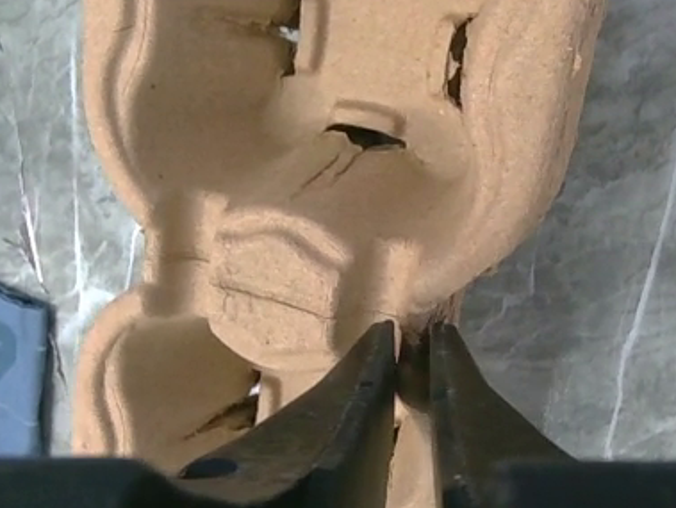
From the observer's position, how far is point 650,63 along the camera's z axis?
172 mm

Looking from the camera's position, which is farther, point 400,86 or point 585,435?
point 585,435

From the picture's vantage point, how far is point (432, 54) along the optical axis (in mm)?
165

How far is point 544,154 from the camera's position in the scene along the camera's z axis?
0.404ft

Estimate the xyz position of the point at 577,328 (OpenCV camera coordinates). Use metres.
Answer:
(0.069, 0.022, 0.195)

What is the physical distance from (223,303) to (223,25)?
0.065 m

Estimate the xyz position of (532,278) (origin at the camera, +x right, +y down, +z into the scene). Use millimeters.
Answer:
(56, 7, 198)

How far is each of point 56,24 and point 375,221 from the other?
0.524ft

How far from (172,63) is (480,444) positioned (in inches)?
4.62

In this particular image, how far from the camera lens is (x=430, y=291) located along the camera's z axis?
142mm

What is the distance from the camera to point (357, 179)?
0.168m

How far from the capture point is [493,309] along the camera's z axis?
20.5 cm

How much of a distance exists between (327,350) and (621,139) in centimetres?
9.7

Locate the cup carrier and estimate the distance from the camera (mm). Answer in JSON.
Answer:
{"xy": [334, 45], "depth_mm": 178}

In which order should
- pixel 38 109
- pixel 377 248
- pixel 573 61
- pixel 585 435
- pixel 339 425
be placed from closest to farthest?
pixel 339 425, pixel 573 61, pixel 377 248, pixel 585 435, pixel 38 109

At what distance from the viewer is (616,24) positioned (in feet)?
0.570

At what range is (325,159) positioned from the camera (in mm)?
175

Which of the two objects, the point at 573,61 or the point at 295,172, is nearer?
the point at 573,61
